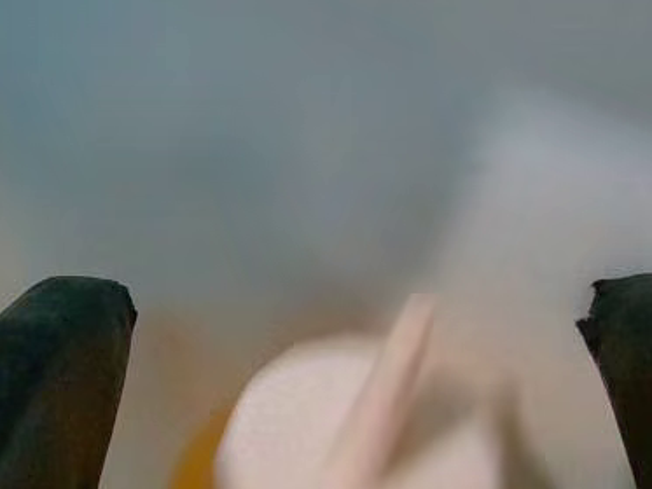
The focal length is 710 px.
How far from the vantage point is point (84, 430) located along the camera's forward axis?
76mm

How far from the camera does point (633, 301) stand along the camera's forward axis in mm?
91

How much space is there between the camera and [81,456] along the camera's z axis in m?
0.075

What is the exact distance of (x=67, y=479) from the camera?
0.234ft

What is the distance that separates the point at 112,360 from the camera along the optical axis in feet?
0.278

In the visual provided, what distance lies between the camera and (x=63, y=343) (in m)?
0.073

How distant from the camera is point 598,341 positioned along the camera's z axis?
0.098m
